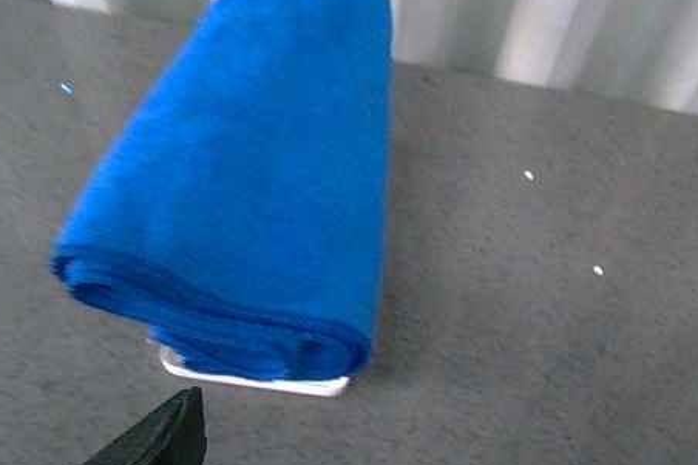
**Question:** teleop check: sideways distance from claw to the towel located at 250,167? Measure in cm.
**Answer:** Probably 7.6 cm to the left.

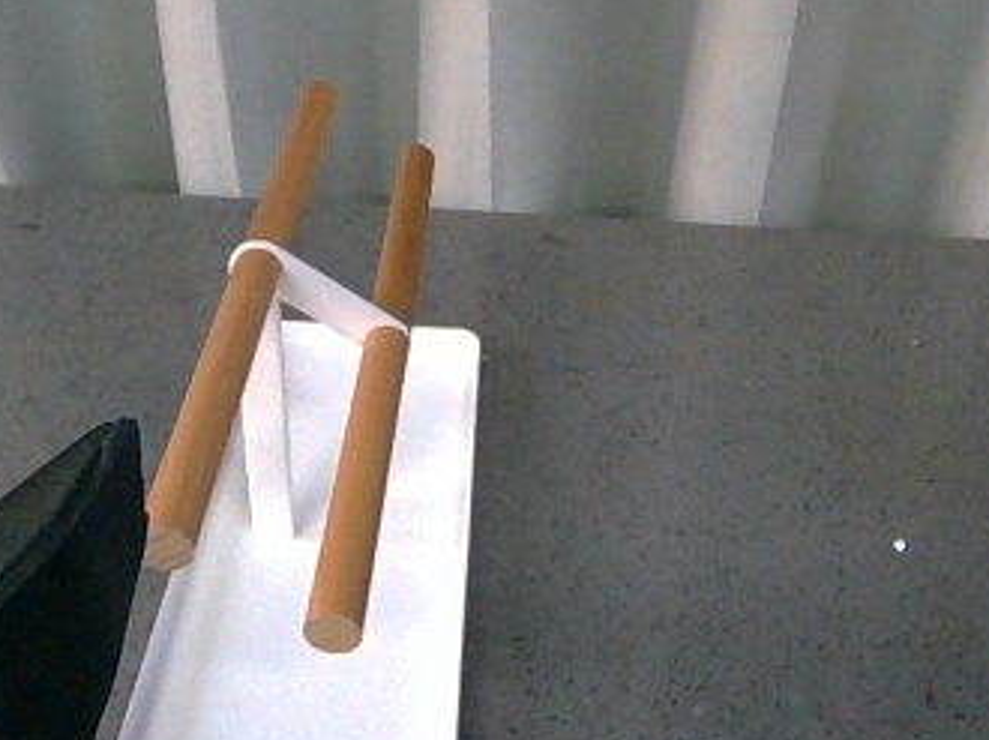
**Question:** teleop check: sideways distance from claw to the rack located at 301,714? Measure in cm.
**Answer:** Probably 7.7 cm to the left.

